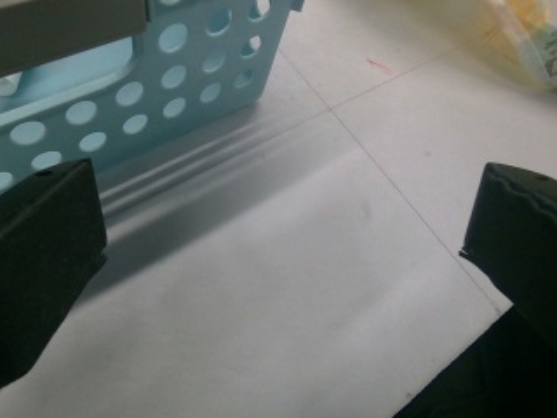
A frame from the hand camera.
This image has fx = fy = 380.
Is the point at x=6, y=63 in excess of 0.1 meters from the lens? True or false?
false
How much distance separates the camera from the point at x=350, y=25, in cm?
20.2 centimeters.
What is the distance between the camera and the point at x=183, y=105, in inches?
Close to 5.3 inches.
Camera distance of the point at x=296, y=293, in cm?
It's roughly 13.5 centimeters from the lens.
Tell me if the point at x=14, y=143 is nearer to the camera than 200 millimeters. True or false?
true
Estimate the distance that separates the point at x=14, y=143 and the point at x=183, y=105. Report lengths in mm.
~55 millimeters
